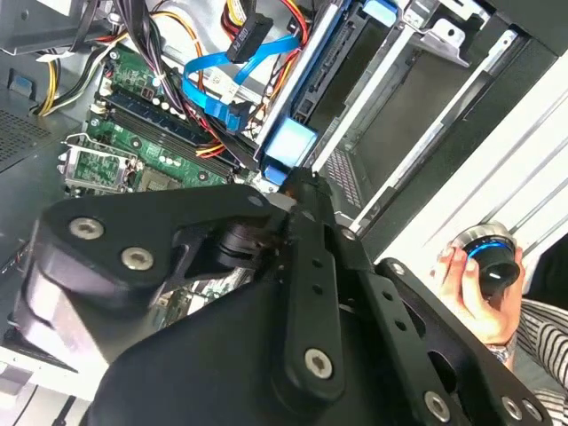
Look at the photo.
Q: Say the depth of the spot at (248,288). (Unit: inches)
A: about 3.3in
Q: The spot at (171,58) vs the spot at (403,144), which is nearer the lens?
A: the spot at (403,144)
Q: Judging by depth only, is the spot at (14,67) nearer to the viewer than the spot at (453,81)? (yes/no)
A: no
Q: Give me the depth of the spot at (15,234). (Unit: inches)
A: about 13.4in
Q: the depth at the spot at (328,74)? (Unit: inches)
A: about 7.6in
